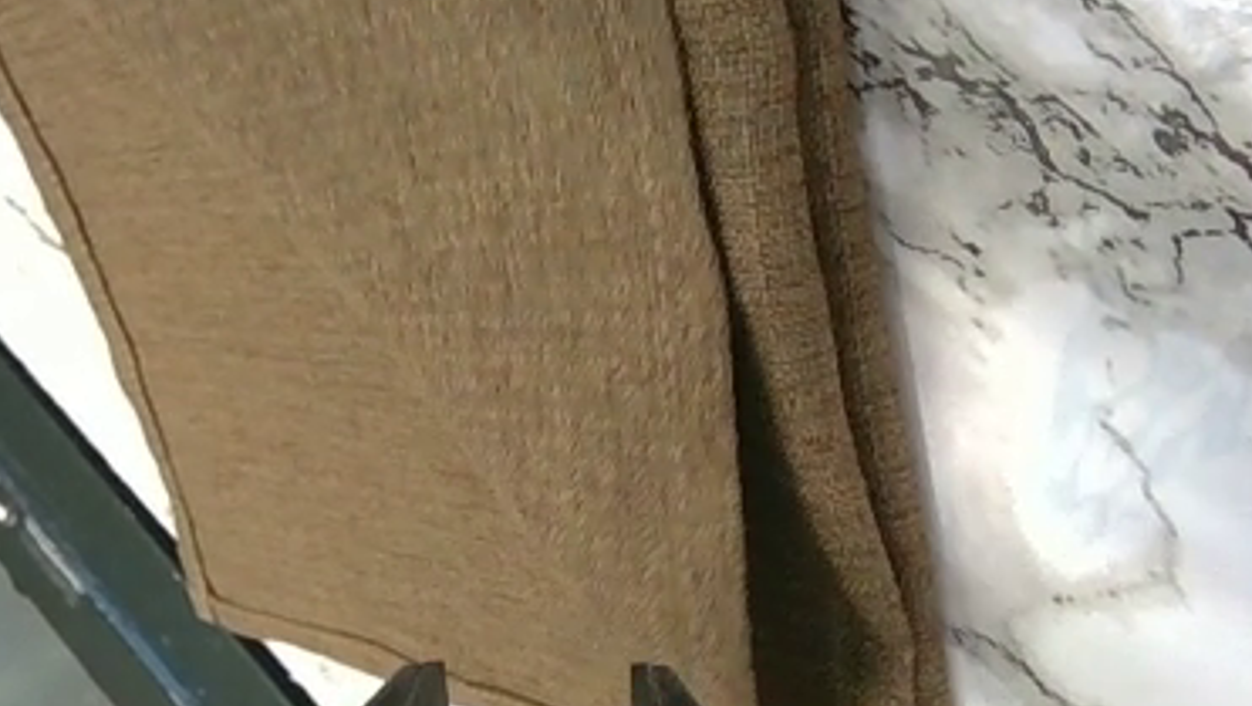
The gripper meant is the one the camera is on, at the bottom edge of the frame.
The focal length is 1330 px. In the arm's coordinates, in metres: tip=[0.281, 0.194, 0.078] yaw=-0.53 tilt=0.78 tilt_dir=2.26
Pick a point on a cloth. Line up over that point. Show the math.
Cloth: pixel (403, 38)
Where the gripper would land: (806, 497)
Gap right in the image: about -0.075 m
Gap up in the image: about 0.047 m
Image right, in the arm's axes = (cos(yaw), sin(yaw)) = (cos(-0.53), sin(-0.53)) = (0.863, -0.506)
Image up, in the arm's axes = (-sin(yaw), cos(yaw)) = (0.506, 0.863)
Move = gap right * image right + gap up * image up = -0.075 * (0.863, -0.506) + 0.047 * (0.506, 0.863) = (-0.041, 0.079) m
Target = tip + move = (0.281, 0.194) + (-0.041, 0.079) = (0.240, 0.273) m
Length of the move = sqrt((-0.041)^2 + 0.079^2) = 0.089 m
Lined up before moving (within 0.02 m)? 0.089 >= 0.02, so no
